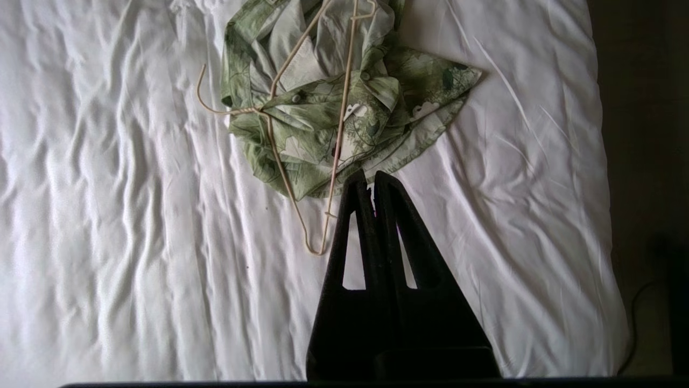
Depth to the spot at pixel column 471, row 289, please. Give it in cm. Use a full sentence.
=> The spot at pixel column 471, row 289 appears at a camera distance of 51.1cm.
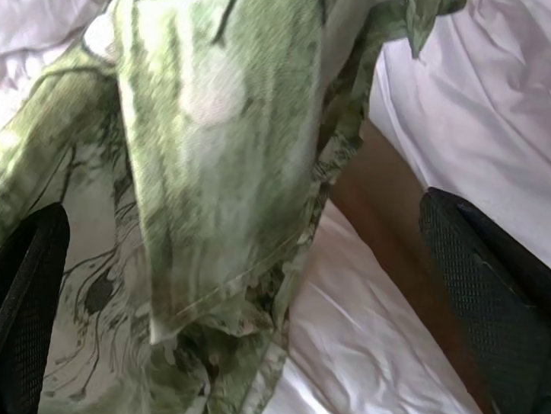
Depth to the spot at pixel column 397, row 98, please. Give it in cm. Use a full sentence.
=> The spot at pixel column 397, row 98 appears at a camera distance of 128.5cm.
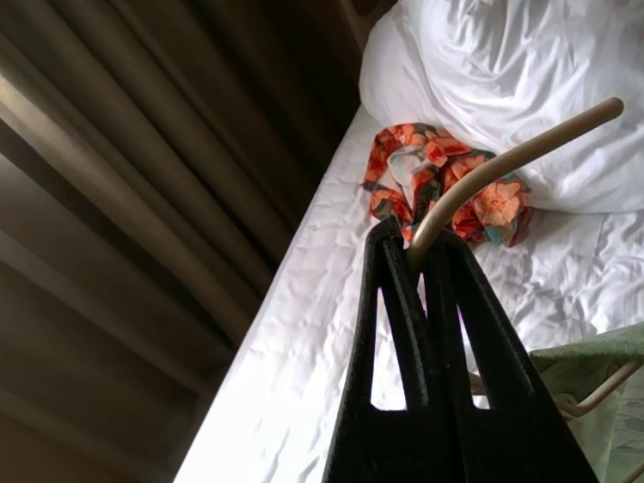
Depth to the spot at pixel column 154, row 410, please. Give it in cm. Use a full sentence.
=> The spot at pixel column 154, row 410 appears at a camera distance of 191.5cm.
